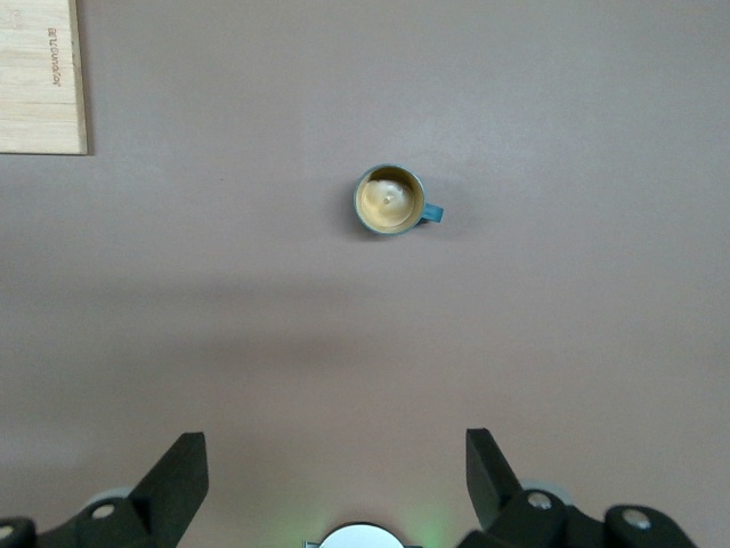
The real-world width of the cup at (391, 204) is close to 90 mm.
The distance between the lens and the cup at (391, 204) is 596 mm.
